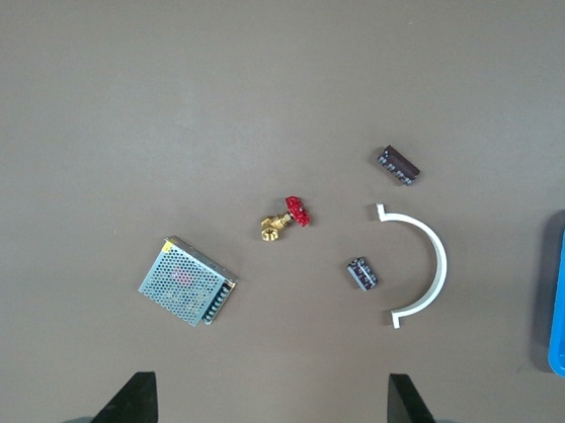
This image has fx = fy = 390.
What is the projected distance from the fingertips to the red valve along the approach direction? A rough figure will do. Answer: 0.43 m
